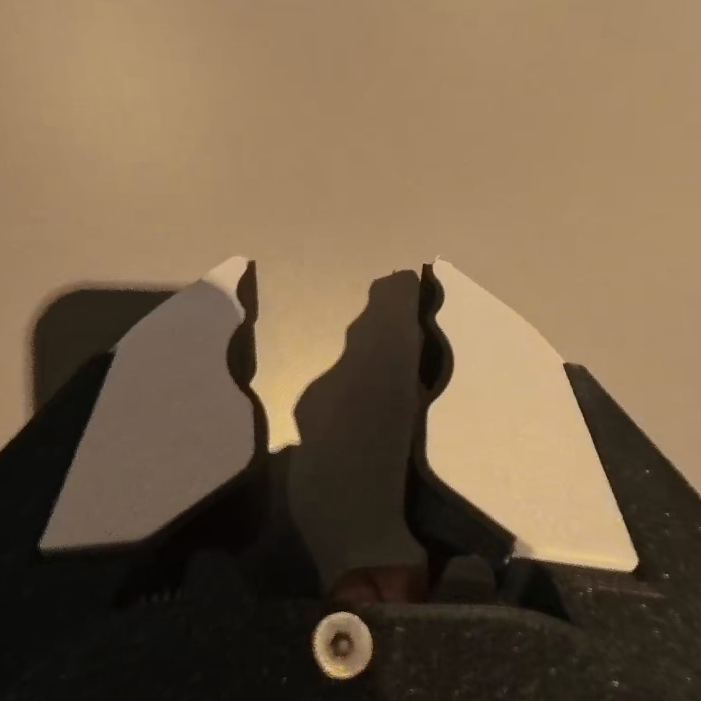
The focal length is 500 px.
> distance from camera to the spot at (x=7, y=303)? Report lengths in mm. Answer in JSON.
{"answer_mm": 133}
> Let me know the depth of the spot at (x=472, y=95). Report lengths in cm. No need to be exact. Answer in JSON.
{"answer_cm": 17}
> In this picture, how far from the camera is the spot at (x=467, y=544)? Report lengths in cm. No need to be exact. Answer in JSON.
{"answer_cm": 7}
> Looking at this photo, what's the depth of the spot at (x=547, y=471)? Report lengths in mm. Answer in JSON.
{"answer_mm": 73}
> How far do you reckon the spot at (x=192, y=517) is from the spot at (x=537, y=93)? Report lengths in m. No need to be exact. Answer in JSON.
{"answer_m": 0.18}
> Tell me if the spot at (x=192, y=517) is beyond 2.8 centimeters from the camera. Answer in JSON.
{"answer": true}
